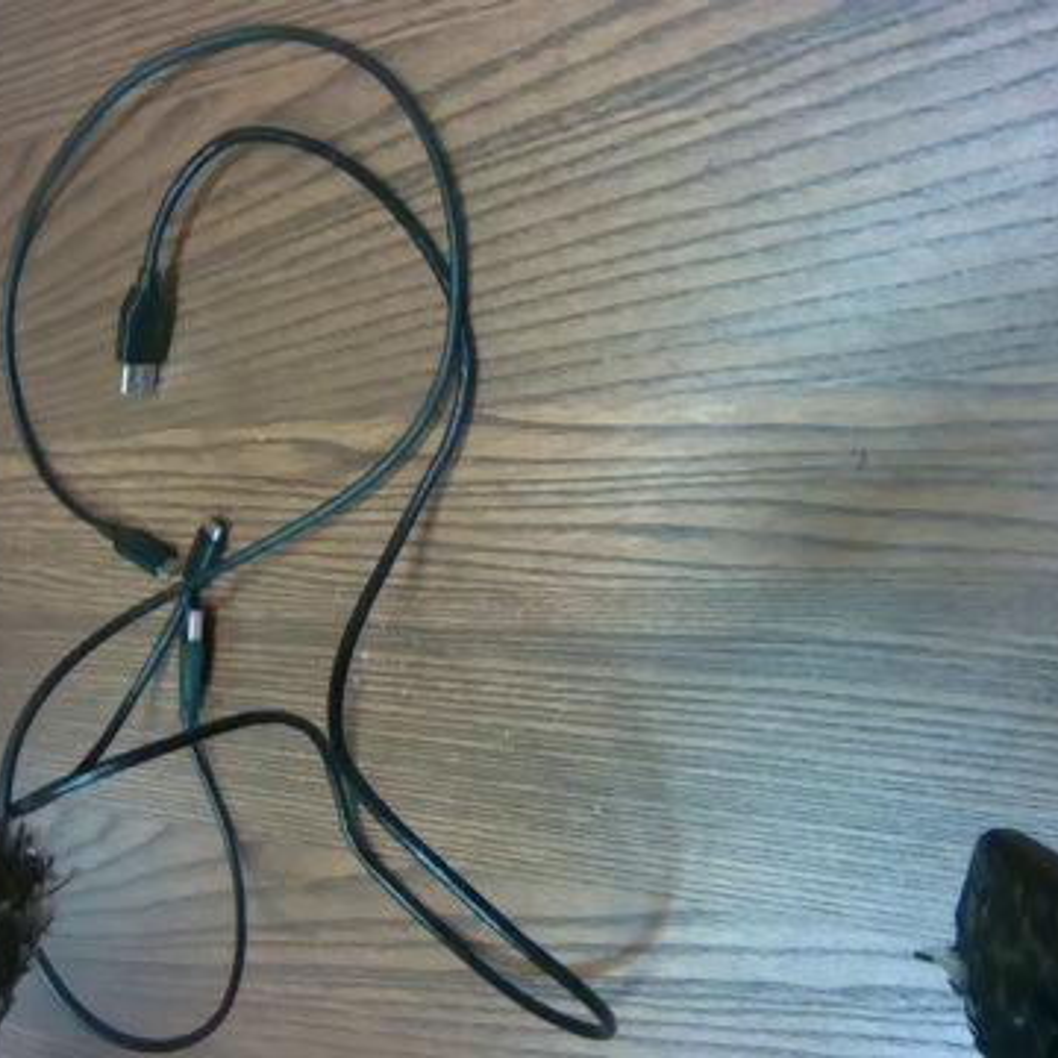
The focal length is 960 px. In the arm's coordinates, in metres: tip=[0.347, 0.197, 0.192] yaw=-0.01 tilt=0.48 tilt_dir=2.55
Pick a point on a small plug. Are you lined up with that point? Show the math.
Small plug: at (145, 333)
Spot straight below the gripper: (791, 536)
Gap right in the image ~ -0.234 m
Gap up in the image ~ 0.059 m
Image right, in the arm's axes = (cos(yaw), sin(yaw)) = (cos(-0.01), sin(-0.01)) = (1.000, -0.010)
Image up, in the arm's axes = (-sin(yaw), cos(yaw)) = (0.010, 1.000)
Move = gap right * image right + gap up * image up = -0.234 * (1.000, -0.010) + 0.059 * (0.010, 1.000) = (-0.233, 0.061) m
New position = tip + move = (0.347, 0.197) + (-0.233, 0.061) = (0.114, 0.258) m
Distance to move = sqrt((-0.233)**2 + 0.061**2) = 0.241 m
Lined up (within 0.02 m)? 0.241 >= 0.02, so no
